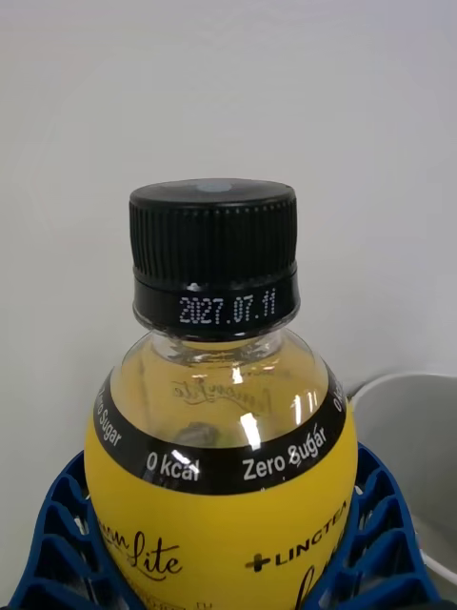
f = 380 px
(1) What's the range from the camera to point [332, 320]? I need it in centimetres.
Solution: It's about 33.2 centimetres away.
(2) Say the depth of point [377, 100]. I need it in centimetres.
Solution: About 29.2 centimetres from the camera.
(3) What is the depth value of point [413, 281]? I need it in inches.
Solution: Roughly 14.0 inches.
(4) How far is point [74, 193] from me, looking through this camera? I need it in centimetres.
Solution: Somewhere near 23.4 centimetres.
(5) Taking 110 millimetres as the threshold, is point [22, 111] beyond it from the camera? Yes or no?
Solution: yes
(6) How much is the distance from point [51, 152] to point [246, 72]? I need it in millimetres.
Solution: They're about 139 millimetres apart.
